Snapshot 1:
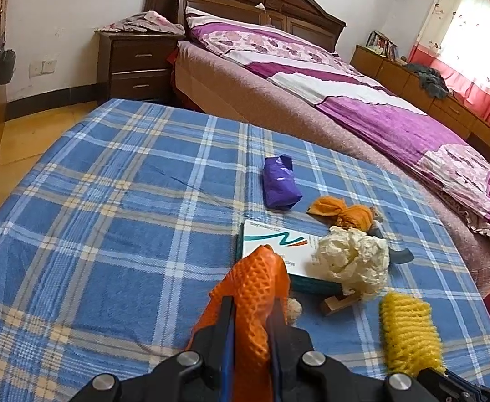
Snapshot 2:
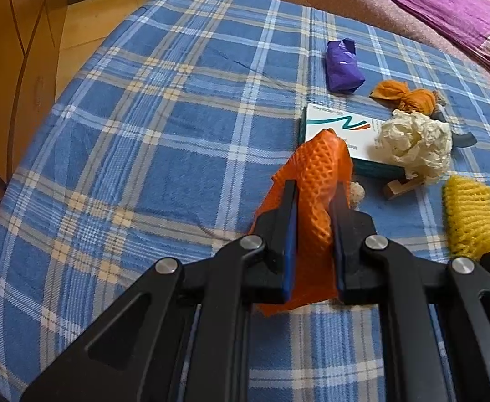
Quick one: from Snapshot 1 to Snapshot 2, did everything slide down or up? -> Up.
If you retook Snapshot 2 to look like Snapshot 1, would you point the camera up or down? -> Up.
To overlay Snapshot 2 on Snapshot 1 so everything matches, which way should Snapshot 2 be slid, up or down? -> Down.
